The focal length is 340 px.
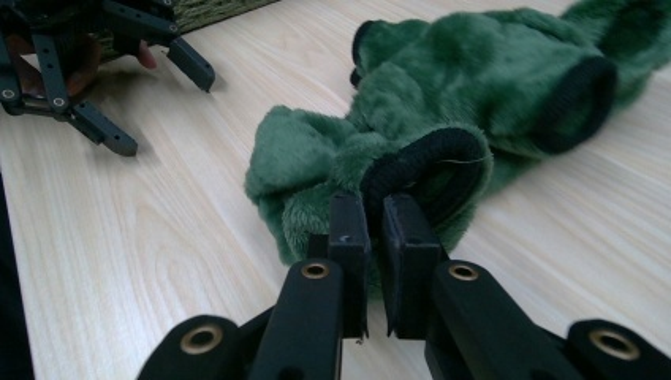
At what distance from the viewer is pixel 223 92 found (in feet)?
0.928

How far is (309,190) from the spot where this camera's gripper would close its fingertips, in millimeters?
45

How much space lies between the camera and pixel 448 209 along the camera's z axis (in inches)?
4.54

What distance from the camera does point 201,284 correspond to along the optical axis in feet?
0.592

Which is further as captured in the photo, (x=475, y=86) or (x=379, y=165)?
(x=475, y=86)

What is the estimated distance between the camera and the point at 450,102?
0.180 meters

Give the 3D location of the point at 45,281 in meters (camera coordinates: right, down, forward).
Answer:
(-0.159, 0.050, 0.188)

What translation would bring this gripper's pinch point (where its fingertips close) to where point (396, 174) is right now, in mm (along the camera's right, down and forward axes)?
(10, -13, -5)

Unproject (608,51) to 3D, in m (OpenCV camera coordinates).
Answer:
(0.174, -0.088, 0.215)

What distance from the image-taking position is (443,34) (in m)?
0.200

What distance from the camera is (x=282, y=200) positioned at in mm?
173

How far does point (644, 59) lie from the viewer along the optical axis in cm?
19.5

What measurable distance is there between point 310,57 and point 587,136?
221 millimetres

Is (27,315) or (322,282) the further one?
(27,315)

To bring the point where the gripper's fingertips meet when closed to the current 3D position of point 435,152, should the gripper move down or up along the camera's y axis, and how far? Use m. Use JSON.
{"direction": "up", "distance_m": 0.021}

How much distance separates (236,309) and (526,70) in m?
0.183

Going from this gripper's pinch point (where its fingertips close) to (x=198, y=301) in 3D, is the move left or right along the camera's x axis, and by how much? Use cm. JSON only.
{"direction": "left", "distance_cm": 7.8}

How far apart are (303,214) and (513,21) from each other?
162 mm

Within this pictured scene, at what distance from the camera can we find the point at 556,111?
15.4 centimetres

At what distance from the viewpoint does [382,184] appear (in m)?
0.107

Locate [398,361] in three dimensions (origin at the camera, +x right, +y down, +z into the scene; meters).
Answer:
(0.028, 0.076, 0.152)

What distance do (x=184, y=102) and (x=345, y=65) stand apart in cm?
13.8

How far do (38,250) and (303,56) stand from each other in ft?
0.784

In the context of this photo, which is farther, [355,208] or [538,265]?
[538,265]

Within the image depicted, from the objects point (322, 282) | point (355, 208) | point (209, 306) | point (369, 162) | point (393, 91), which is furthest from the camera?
point (393, 91)

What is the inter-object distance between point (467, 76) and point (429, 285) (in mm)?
140

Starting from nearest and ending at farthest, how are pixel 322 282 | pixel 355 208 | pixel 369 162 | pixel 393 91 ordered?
pixel 322 282, pixel 355 208, pixel 369 162, pixel 393 91
